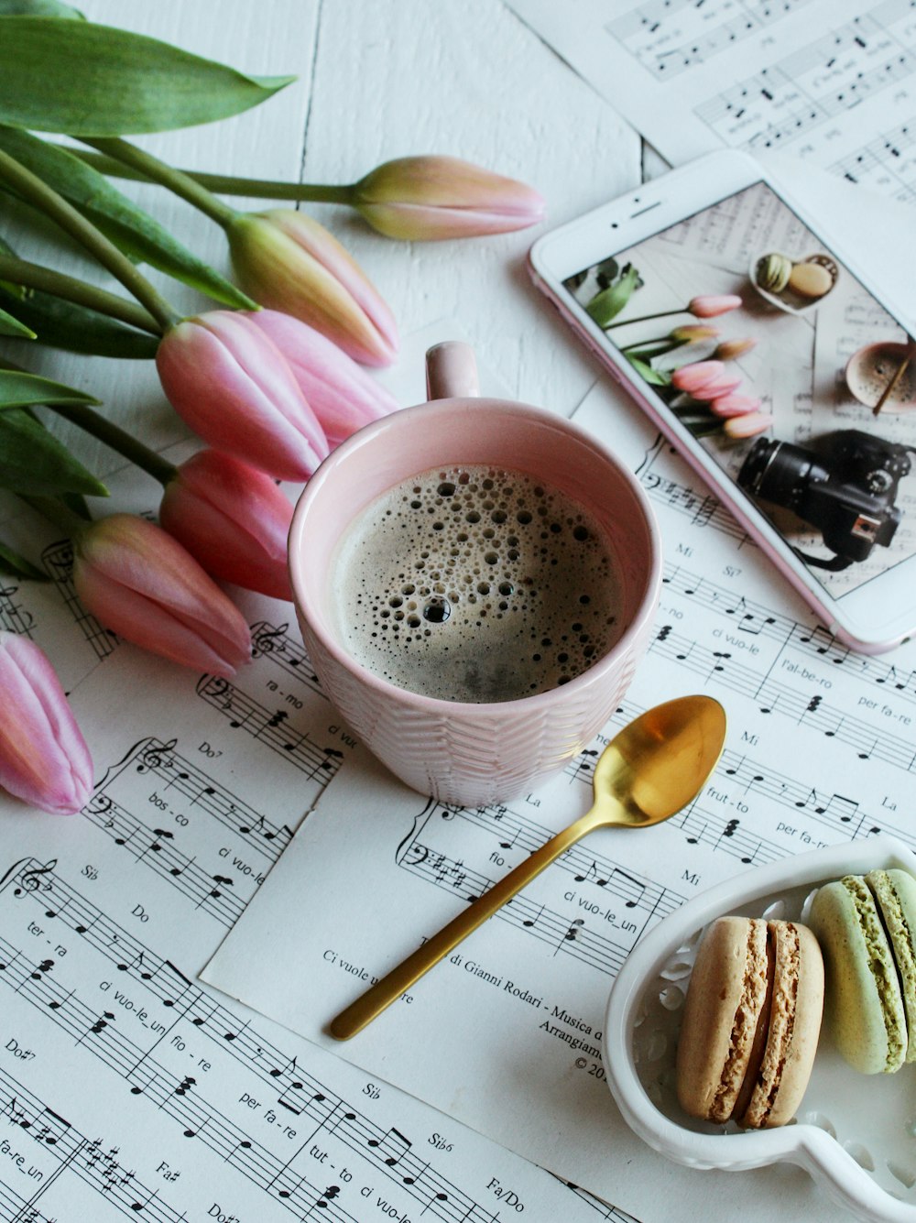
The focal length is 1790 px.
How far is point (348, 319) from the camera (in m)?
0.499
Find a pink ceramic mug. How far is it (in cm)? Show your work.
Location: (441, 726)
Endpoints: (459, 343), (485, 802)
Size in pixels = sqrt((485 - 459)^2 + (802 - 343)^2) = 460 px
True size ≈ 11.0 cm
Depth = focal length * true size / size in pixels = 1790 * 11.0 / 460 = 42.8 cm
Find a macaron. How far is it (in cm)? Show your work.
Location: (750, 1022)
Endpoints: (736, 1120), (767, 922)
Size in pixels = sqrt((767 - 736)^2 + (1120 - 922)^2) = 200 px
True size ≈ 4.4 cm
Depth = focal length * true size / size in pixels = 1790 * 4.4 / 200 = 39.4 cm
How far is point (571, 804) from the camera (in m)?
0.461
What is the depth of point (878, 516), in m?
0.491
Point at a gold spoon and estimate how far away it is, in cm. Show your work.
Location: (621, 799)
Endpoints: (332, 1033), (721, 707)
Size in pixels = sqrt((721 - 332)^2 + (1033 - 707)^2) = 508 px
True size ≈ 13.0 cm
Depth = focal length * true size / size in pixels = 1790 * 13.0 / 508 = 45.8 cm
